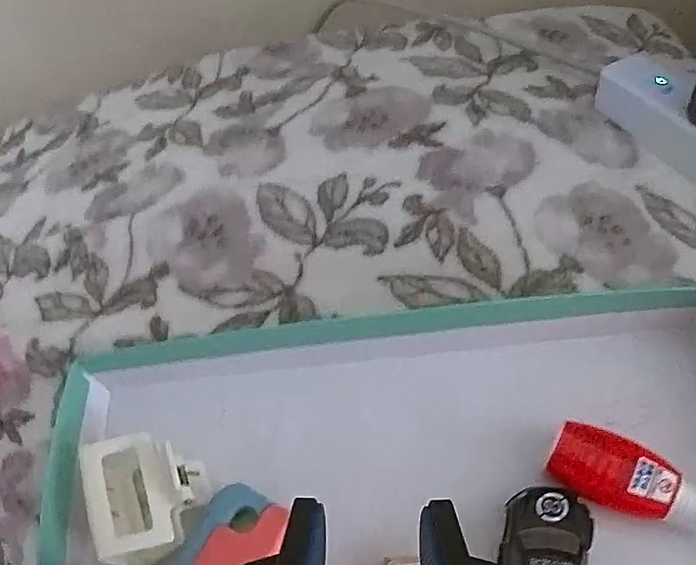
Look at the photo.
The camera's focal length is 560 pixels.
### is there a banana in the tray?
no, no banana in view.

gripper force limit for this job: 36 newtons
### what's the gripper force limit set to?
it's set to 36 newtons.

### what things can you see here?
a teal-rimmed tray holding a red bottle, a black object with a round emblem, a white plastic piece and a blue and coral item, plus a floral cloth, a white box with a small light and the gripper's fingers.

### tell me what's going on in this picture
a gripper with two dark fingers is over a shallow tray of small objects sitting on a floral cloth.

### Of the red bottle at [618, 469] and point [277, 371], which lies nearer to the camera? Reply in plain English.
Looks like the red bottle at [618, 469].

